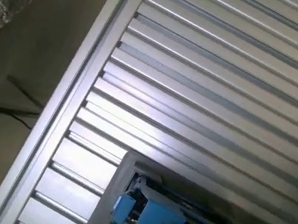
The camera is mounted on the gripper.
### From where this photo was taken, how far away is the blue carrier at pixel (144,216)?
6.9 inches

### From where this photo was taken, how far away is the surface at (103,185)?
13.2 inches

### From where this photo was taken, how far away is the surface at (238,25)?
13.8 inches

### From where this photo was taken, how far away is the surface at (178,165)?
13.2 inches

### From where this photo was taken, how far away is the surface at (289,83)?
13.4 inches

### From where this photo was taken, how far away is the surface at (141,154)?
13.3 inches

